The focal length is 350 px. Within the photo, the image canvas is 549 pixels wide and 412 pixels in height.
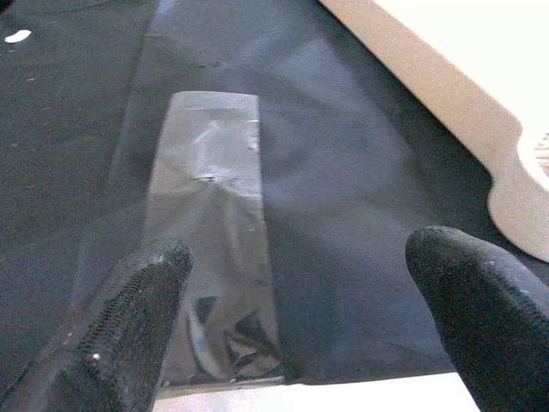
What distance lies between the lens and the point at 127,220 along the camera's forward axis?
0.168 metres

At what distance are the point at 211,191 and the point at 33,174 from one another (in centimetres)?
10.6

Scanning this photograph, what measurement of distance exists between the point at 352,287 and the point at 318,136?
9.6cm

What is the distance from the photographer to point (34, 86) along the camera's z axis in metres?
0.244

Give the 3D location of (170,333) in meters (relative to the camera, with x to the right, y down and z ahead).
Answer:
(-0.027, 0.032, 0.085)

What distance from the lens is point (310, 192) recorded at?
175mm

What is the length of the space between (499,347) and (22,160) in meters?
0.239

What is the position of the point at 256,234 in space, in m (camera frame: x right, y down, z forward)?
(-0.011, 0.015, 0.160)

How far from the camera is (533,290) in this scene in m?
0.063

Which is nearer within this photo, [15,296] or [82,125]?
[15,296]

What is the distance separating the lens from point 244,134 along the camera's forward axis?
0.662 ft

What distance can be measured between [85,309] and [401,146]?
0.585 feet

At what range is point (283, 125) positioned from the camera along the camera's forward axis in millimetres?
210

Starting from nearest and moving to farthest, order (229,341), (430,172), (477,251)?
(477,251) → (229,341) → (430,172)

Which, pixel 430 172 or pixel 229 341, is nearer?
pixel 229 341

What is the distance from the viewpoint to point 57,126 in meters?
0.217

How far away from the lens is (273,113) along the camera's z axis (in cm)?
21.7

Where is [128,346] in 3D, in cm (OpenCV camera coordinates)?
(-2.7, 2.6, 6.2)

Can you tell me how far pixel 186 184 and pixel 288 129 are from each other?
70mm

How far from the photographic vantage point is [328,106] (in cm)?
22.3

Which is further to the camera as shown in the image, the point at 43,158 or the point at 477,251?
the point at 43,158

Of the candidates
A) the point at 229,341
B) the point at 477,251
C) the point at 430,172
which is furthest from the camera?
the point at 430,172
